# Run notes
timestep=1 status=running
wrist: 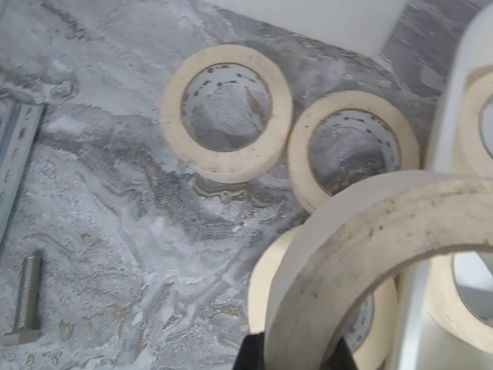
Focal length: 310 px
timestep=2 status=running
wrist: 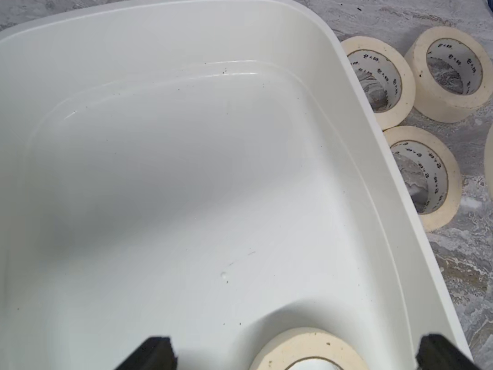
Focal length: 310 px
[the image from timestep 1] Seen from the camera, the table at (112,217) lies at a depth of 30.7 centimetres.
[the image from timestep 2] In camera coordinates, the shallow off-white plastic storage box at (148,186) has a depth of 33.2 centimetres.
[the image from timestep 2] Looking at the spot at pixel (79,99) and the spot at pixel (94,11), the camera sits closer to the spot at pixel (94,11).
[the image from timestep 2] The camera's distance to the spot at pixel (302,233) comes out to 32.1 centimetres.
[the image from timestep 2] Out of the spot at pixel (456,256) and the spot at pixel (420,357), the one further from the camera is the spot at pixel (456,256).
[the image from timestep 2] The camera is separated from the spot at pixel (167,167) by 33.8 centimetres.
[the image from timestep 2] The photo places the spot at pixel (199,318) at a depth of 29.8 centimetres.
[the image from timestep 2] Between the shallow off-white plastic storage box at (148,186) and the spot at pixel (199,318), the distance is 13.2 centimetres.
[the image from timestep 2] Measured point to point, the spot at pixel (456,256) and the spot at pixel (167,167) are 33.4 centimetres apart.
